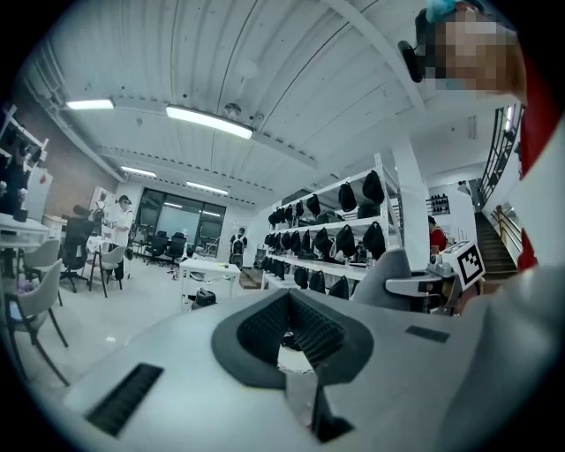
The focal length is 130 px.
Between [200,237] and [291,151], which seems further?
[200,237]

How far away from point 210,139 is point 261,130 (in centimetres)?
103.3

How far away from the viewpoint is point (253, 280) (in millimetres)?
3540

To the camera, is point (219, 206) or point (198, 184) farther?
point (219, 206)

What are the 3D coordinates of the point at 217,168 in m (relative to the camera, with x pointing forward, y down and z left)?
(3.024, -1.422, 1.723)

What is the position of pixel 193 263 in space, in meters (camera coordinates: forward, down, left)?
(1.627, 0.557, 1.296)

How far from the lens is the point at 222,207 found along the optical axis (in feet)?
15.284

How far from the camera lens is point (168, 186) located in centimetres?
384.3

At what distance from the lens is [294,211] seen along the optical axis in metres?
2.049

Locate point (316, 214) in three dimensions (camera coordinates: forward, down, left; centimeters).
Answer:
(147.0, -10.3, -34.6)

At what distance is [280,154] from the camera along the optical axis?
6.930 ft

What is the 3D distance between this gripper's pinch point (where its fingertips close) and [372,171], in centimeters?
115.8

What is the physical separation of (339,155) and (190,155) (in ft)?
10.562

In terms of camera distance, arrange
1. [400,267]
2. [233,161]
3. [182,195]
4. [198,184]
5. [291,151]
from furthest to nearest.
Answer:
[182,195] > [198,184] > [233,161] > [291,151] > [400,267]

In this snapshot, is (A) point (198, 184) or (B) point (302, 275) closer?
(B) point (302, 275)

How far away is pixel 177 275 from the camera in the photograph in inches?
106.14

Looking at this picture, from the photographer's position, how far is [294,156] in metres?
2.173

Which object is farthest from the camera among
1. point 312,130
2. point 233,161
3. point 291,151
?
point 233,161

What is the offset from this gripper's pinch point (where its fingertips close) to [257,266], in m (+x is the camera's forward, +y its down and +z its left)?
(4.722, 1.532, 1.072)

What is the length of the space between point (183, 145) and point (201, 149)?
423 millimetres

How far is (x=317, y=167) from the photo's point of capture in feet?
8.082

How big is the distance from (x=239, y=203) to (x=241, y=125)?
374.3 cm

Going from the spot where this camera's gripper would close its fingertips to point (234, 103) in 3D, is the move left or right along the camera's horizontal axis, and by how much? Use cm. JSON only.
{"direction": "left", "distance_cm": 56.1}

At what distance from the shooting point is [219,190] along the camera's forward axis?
3.544 meters

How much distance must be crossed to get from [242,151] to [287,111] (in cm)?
126.1

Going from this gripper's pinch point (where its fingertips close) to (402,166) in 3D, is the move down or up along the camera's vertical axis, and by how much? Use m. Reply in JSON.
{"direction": "up", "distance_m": 0.694}

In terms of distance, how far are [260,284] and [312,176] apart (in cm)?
301.0
